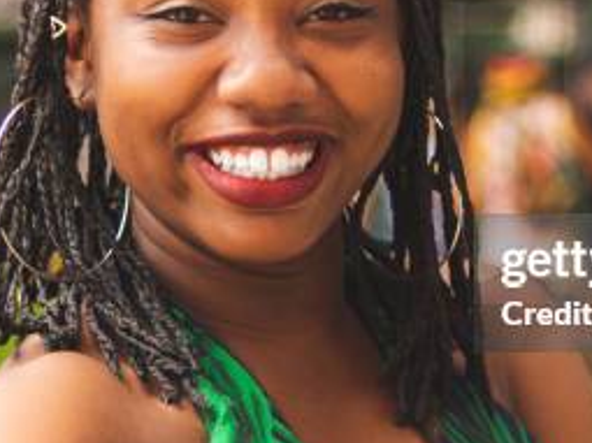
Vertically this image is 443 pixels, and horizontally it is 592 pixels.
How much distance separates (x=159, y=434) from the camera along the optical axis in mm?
1426

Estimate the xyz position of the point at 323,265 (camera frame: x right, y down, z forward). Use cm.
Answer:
(2, 4, 169)

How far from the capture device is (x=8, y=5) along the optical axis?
22075 mm

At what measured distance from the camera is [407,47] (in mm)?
1668

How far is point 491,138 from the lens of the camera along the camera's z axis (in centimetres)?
993

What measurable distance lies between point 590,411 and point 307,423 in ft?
1.18

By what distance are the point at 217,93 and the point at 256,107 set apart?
3 cm

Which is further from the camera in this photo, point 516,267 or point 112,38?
point 516,267

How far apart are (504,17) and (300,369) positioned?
17640 mm

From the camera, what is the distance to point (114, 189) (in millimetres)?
1648

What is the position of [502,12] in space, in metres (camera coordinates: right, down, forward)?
(1.88, -1.90, 18.91)

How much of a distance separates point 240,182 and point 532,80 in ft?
28.7

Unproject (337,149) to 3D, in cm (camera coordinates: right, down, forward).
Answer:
(3, -5, 154)

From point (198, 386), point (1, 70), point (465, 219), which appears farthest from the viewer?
point (1, 70)

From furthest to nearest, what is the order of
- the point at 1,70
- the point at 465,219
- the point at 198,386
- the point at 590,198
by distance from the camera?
the point at 1,70 > the point at 590,198 > the point at 465,219 > the point at 198,386

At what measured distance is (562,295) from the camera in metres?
2.09

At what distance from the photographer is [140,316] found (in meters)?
1.52

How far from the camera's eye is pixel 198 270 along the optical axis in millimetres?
1581

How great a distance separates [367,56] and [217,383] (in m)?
0.26

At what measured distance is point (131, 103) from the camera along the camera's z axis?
1.50 metres

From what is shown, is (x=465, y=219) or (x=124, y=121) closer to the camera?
(x=124, y=121)

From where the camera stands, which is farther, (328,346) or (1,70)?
(1,70)

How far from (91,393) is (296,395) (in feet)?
0.74
